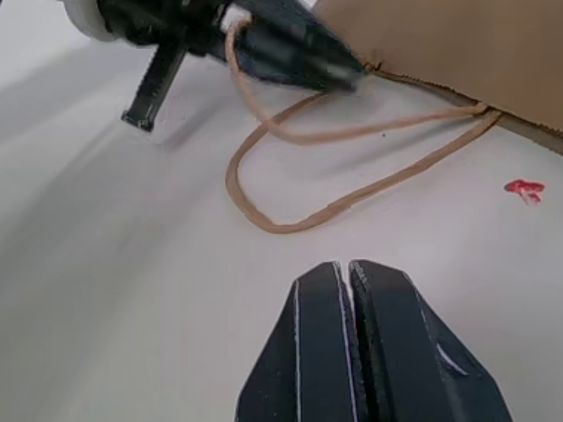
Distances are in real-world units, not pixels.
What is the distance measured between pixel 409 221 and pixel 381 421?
0.144 metres

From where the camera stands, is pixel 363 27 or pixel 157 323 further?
pixel 363 27

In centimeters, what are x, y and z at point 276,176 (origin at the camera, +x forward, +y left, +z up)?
(23.8, 0.2, 1.3)

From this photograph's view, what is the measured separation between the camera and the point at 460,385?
0.220 feet

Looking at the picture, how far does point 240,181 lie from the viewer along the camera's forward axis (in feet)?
0.799

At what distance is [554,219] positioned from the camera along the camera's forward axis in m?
0.183

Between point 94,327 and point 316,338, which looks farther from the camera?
point 94,327

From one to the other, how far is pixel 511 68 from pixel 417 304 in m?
0.174

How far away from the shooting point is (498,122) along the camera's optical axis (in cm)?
22.1

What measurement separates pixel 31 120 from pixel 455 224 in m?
0.261

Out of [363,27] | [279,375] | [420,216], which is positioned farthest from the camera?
[363,27]

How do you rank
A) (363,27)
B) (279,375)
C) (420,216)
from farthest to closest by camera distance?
(363,27) > (420,216) > (279,375)

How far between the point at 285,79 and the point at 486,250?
4.99 inches

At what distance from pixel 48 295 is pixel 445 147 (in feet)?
0.545

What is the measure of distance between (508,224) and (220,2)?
154 millimetres

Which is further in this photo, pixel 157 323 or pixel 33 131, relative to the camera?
pixel 33 131

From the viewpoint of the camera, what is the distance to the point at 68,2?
24.5cm

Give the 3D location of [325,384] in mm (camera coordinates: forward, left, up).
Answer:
(65, -5, -20)

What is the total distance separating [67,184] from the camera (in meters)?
0.285

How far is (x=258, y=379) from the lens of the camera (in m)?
0.070

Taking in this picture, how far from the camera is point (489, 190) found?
200 mm

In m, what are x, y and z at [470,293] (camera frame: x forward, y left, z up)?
(0.174, -0.057, -0.025)

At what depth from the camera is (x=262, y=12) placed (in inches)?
9.91
